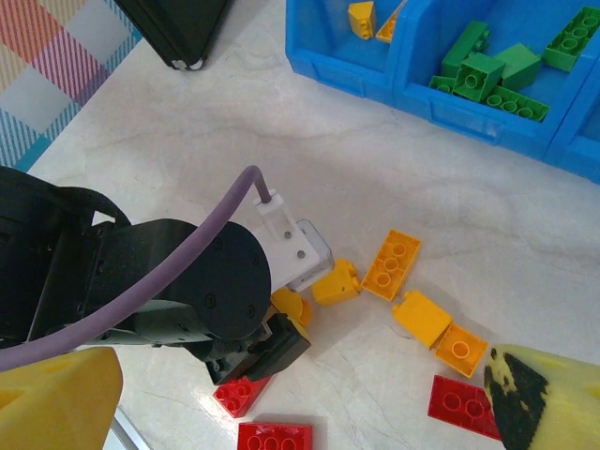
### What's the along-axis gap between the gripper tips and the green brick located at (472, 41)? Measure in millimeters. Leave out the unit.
372

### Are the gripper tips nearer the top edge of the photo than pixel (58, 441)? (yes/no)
Yes.

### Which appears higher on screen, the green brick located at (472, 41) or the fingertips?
The green brick located at (472, 41).

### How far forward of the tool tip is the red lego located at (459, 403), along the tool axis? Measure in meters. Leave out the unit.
0.126

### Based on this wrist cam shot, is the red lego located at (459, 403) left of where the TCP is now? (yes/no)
No.

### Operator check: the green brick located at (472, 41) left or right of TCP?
right

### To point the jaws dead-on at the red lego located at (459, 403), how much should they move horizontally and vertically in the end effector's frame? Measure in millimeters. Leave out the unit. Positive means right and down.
[125, 176]

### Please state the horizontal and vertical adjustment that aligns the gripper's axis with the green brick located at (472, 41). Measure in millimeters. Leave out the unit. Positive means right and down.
[186, -77]

